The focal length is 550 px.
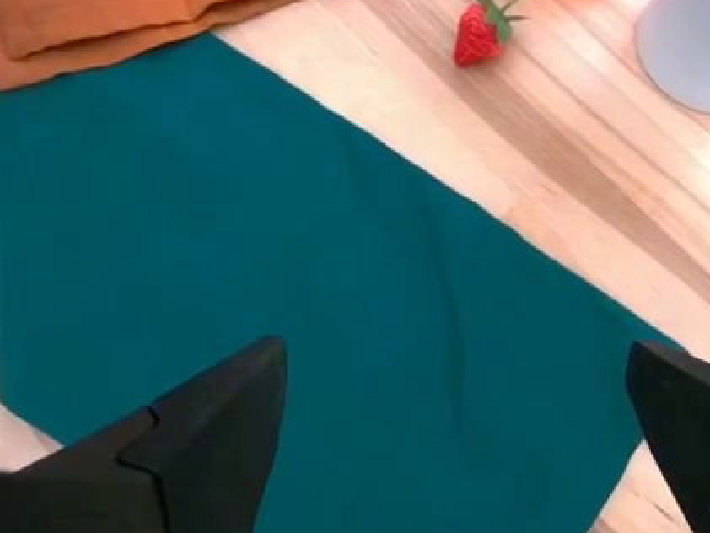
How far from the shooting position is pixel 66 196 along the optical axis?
325mm

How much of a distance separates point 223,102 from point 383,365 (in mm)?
181

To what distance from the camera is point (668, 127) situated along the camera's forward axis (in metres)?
0.304

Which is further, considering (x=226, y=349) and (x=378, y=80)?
(x=378, y=80)

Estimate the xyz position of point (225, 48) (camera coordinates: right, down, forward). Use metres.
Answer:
(-0.078, -0.133, 0.342)

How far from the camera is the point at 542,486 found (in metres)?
0.260

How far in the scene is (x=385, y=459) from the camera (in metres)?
0.271

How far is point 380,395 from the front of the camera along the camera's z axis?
27.9 centimetres

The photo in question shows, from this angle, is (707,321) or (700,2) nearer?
(700,2)

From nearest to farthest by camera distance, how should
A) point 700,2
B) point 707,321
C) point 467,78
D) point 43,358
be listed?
1. point 700,2
2. point 707,321
3. point 43,358
4. point 467,78

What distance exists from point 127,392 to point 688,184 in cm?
32.6

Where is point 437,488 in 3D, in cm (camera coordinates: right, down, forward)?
(4.1, 10.9, 26.5)

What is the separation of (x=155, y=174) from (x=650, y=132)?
286 mm

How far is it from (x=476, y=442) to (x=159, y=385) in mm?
165

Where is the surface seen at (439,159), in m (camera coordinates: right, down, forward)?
(0.049, -0.062, 0.313)

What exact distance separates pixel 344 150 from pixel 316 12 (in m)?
0.098

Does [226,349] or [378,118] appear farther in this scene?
[378,118]

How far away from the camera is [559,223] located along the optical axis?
0.974 ft

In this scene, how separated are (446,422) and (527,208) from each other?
12.5 centimetres

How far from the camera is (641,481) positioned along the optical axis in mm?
260

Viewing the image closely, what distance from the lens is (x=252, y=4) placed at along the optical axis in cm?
34.7

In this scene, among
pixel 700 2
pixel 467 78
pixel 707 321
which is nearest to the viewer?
pixel 700 2

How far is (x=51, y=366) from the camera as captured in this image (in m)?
0.300
